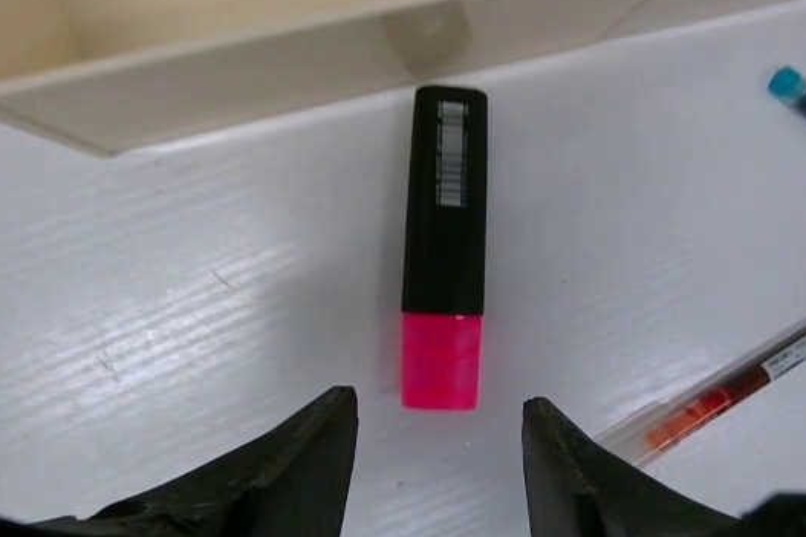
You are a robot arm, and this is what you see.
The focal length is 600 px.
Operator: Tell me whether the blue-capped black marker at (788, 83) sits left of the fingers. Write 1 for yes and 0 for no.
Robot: 0
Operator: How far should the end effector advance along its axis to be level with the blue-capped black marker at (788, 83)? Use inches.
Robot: 5.1 in forward.
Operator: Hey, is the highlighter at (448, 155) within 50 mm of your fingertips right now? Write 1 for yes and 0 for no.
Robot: 0
